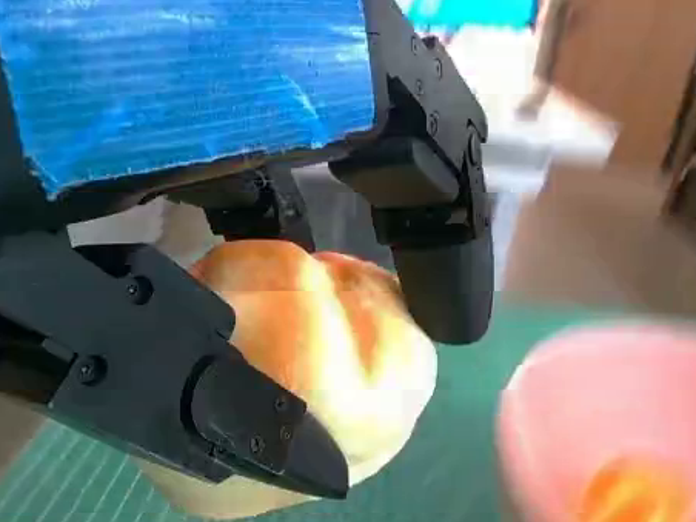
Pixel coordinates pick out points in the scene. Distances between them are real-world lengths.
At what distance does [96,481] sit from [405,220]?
0.223 meters

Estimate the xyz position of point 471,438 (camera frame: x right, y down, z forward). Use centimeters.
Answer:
(7.0, 10.0, 33.9)

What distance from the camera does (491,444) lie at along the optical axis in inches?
13.25

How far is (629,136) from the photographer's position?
3.449 m

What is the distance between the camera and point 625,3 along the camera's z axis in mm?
3228

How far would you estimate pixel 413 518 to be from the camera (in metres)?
0.283

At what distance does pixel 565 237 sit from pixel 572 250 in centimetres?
14.6

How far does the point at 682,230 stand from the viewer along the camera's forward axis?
297.7cm

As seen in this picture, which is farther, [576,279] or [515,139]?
[576,279]

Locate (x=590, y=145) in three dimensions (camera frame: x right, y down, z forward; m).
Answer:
(0.458, -0.218, 1.114)

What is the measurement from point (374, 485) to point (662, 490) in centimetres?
13.0

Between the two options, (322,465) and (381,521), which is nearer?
(322,465)

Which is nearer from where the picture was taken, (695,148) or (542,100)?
(542,100)

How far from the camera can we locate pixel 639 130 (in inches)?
134.06

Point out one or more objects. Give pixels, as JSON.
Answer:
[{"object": "roll", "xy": [324, 365]}]

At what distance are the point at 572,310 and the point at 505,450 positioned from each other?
33.4 cm

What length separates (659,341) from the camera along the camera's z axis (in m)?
0.281

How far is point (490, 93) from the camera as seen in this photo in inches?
54.12
